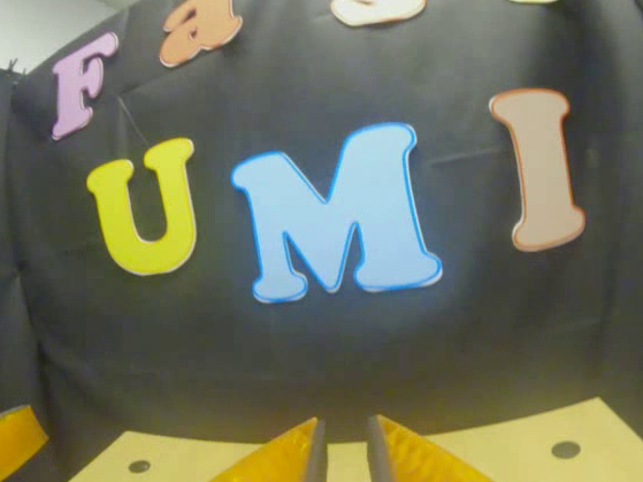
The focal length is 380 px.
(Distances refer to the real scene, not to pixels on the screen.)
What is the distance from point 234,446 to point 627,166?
3.513 feet

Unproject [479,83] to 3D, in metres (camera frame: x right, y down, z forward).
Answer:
(0.276, -0.326, 0.565)

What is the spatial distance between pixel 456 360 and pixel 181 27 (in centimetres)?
101.3

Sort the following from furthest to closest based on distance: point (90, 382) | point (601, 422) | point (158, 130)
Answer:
point (90, 382), point (158, 130), point (601, 422)

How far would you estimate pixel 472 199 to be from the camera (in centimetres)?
58.8

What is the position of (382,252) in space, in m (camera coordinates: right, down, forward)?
(0.104, 0.022, 0.625)

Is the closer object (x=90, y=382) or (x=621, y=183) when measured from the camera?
(x=621, y=183)

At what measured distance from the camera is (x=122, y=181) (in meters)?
0.746

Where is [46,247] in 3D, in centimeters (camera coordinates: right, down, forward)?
(-77.0, 0.9, 82.2)

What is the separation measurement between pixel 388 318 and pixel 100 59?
1.030m

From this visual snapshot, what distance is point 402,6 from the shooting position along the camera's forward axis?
572mm

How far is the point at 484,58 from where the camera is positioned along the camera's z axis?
556 mm

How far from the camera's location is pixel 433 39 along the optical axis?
57.3 cm

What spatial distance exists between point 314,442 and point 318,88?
650 millimetres

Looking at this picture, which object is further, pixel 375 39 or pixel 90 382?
pixel 90 382

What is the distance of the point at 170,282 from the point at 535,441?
81.3 centimetres

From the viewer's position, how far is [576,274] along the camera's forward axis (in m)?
0.558

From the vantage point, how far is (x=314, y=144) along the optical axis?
25.16 inches

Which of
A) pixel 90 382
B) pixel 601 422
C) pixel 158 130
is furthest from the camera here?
pixel 90 382

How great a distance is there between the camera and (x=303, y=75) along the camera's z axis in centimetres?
63.2

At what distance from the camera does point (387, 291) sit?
0.633 m

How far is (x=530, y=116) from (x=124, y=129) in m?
0.848

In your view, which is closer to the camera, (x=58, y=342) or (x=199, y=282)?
(x=199, y=282)
